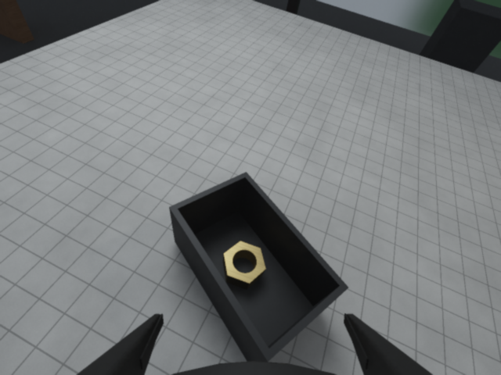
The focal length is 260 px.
The point at x=259, y=212: how do the jaws need to move on all three axes to get there in cm? Reply in plain English.
0.6 cm to the right, 0.6 cm up and 12.4 cm forward, relative to the hand.
Within 3 cm, is the end effector aimed at the bin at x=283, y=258? Reply YES or NO.
NO
For this image, determine the depth of the nut. [cm] Tell me briefly.
About 23.2 cm from the camera.
Up or down, and how much, to bring the fingers in line with the point at x=64, y=194 in the wrist camera picture in cm? Tell me briefly.
Jog 1.4 cm up.
how far to strafe and how far to raise or lower to aim at the point at x=268, y=125
[cm] Tell me briefly.
That's 2.3 cm to the right and 8.0 cm up.
What is the distance between the camera and the bin in cm? Tell me briefly.
Roughly 23.0 cm.
